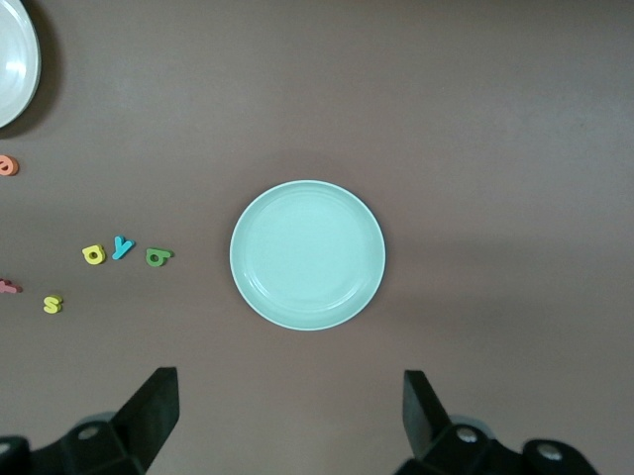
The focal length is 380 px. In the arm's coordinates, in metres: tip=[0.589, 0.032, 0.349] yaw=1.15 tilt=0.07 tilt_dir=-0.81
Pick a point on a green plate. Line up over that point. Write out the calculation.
Green plate: pixel (308, 254)
Going straight down, the gripper lands at: (315, 237)
Gap right in the picture ≈ -0.010 m
Gap up in the picture ≈ -0.024 m
Picture right, in the arm's axes = (cos(yaw), sin(yaw)) = (cos(1.15), sin(1.15)) = (0.408, 0.913)
Picture up, in the arm's axes = (-sin(yaw), cos(yaw)) = (-0.913, 0.408)
Move = gap right × picture right + gap up × picture up = -0.010 × (0.408, 0.913) + (-0.024) × (-0.913, 0.408) = (0.018, -0.019) m
Target = tip + move = (0.589, 0.032) + (0.018, -0.019) = (0.607, 0.013) m
Distance to move = √(0.018² + (-0.019)²) = 0.026 m
Already lined up (within 0.02 m)? 0.026 ≥ 0.02, so no
